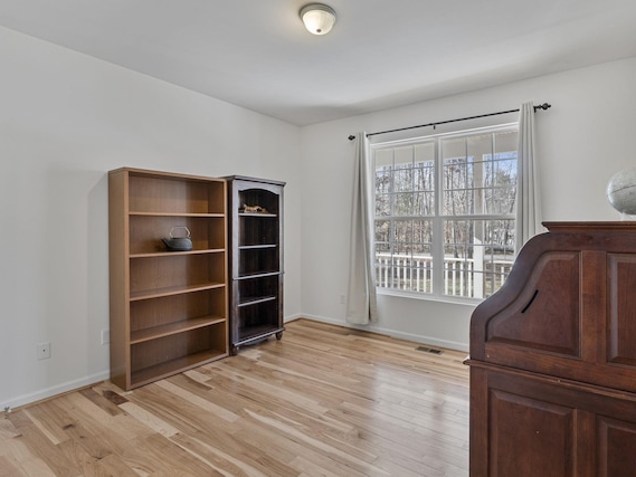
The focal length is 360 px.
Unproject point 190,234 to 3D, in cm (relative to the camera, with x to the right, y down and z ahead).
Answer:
(-129, -5, 363)

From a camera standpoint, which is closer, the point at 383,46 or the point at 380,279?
the point at 383,46

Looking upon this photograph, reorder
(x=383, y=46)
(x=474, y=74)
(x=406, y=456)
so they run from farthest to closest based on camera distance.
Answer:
(x=474, y=74) > (x=383, y=46) > (x=406, y=456)

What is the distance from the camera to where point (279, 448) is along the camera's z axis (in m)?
2.10

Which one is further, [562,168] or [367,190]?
[367,190]

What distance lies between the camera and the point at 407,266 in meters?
4.25

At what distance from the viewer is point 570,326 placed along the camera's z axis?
1277 mm

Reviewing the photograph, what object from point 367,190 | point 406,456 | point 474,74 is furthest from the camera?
point 367,190

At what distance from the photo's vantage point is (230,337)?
143 inches

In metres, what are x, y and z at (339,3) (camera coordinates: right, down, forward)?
(0.13, -1.48, 2.25)

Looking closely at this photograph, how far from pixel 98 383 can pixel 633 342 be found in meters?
3.49

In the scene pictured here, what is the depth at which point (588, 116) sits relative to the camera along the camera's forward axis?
122 inches

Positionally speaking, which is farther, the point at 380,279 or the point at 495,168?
the point at 380,279

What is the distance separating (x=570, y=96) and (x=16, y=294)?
15.7 ft

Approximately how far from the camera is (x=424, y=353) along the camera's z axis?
369 cm

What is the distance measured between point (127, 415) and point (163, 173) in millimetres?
1877

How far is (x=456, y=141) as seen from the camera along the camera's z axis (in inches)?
152

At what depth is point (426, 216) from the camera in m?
4.09

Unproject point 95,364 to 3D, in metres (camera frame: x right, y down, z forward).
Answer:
(-1.86, 1.06, 3.00)

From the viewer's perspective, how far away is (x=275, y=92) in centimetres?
374

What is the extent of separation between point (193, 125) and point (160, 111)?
372mm

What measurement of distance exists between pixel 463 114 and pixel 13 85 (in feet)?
12.8

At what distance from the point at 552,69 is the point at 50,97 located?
4201 millimetres
